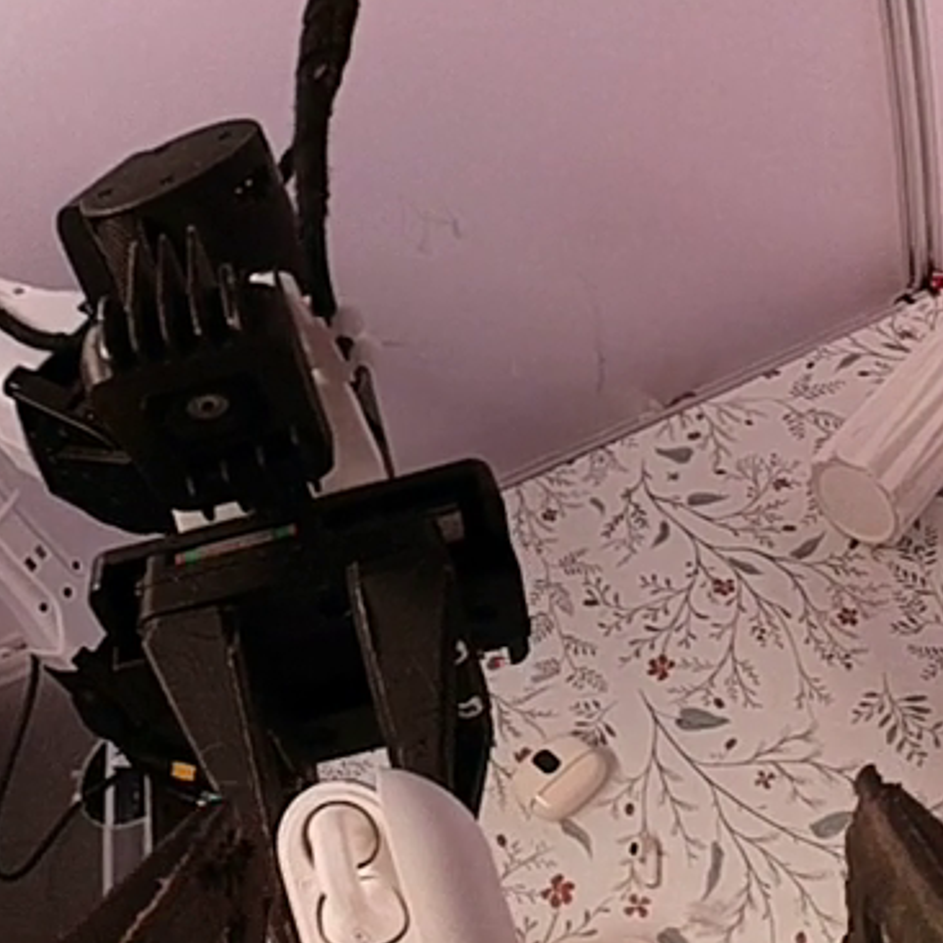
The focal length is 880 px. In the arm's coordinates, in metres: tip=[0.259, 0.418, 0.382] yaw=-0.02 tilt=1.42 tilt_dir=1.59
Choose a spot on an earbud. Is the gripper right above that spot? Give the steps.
Earbud: at (361, 913)
Going straight down, the gripper lands: below the picture
Gap right in the picture ≈ -0.043 m
Gap up in the picture ≈ 0.010 m
Picture right, in the arm's axes = (cos(yaw), sin(yaw)) = (cos(-0.02), sin(-0.02)) = (1.000, -0.020)
Picture up, in the arm's axes = (-sin(yaw), cos(yaw)) = (0.020, 1.000)
Move = gap right × picture right + gap up × picture up = -0.043 × (1.000, -0.020) + 0.010 × (0.020, 1.000) = (-0.043, 0.011) m
Target = tip + move = (0.259, 0.418) + (-0.043, 0.011) = (0.216, 0.429) m
Distance to move = √((-0.043)² + 0.011²) = 0.044 m
Lined up (within 0.02 m)? 0.044 ≥ 0.02, so no
